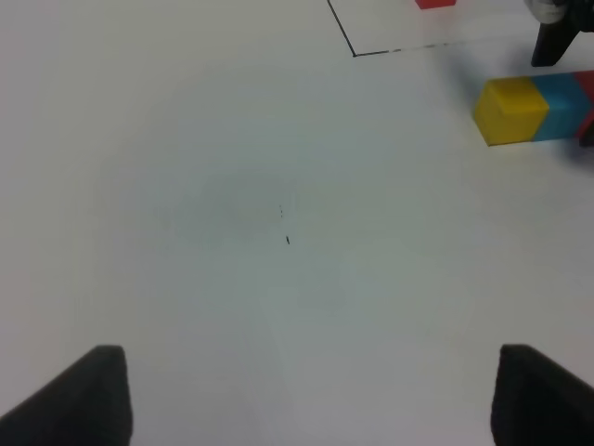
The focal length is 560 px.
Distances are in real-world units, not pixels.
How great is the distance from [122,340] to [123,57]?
27.5cm

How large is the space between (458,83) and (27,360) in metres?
0.414

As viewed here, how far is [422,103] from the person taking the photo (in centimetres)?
50.0

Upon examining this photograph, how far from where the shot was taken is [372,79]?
0.514 metres

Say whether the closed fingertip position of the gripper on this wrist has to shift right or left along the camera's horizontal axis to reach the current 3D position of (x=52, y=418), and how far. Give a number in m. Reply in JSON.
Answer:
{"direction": "left", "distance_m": 0.042}

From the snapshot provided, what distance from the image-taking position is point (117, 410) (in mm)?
113

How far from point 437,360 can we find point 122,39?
0.395 m

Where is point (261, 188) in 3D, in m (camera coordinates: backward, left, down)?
(-0.435, 0.032, -0.030)

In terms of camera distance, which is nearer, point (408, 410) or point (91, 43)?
point (408, 410)

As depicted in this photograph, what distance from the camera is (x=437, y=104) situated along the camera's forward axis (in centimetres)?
50.0

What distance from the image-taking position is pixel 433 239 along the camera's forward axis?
417 millimetres

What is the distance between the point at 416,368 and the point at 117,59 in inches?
14.54

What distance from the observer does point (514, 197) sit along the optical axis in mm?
445

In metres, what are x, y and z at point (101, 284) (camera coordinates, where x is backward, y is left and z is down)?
(-0.380, 0.134, 0.039)

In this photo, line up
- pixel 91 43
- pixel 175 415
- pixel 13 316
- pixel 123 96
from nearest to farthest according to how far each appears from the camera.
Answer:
pixel 175 415
pixel 13 316
pixel 123 96
pixel 91 43

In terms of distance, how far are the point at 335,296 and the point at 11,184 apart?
0.255 m

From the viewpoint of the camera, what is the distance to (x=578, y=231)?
0.429 m

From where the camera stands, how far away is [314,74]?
0.513 meters

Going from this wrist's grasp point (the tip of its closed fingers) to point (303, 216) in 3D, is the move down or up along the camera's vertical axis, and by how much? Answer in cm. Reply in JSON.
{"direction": "up", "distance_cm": 3.8}

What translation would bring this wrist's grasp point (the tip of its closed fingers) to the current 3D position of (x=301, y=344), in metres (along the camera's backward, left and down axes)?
(-0.240, 0.004, 0.046)

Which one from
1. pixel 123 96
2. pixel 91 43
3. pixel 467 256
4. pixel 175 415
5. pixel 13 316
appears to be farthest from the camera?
pixel 91 43

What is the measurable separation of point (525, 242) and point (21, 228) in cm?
36.4

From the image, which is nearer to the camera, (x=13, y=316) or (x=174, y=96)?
(x=13, y=316)

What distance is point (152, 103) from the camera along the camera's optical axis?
48.0 cm

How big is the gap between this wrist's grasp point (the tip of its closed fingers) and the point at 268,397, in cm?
23.2

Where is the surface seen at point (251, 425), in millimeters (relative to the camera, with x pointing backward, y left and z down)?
(-333, 30, 117)

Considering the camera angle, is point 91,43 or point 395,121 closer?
point 395,121
